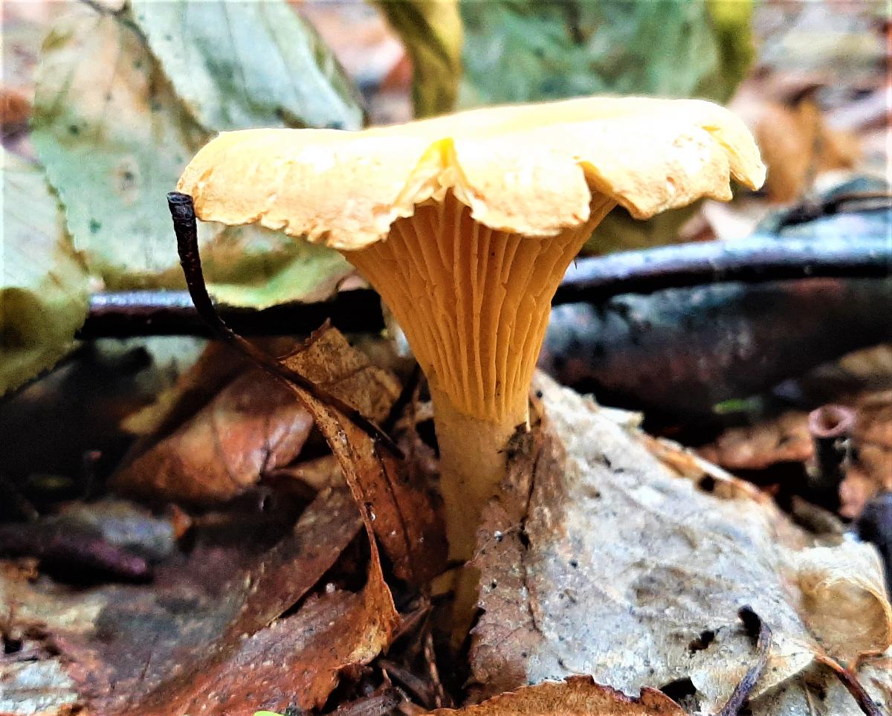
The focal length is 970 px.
Checking: how far is the mushroom stem @ 473,333 from my camera right now?
a: 22.2 cm
b: 5.5 cm
c: 8.7 cm
d: 13.9 cm
Answer: c
Give me the direct distance from the chanterelle mushroom @ 476,231 to the reddish brown leaf @ 200,614.
a: 2.6 cm
b: 4.9 cm
c: 0.7 cm
d: 1.4 cm
Answer: b
From this vantage point, how far off is the curled dry leaf @ 372,459?
a: 5.3 cm
b: 9.5 cm
Answer: b
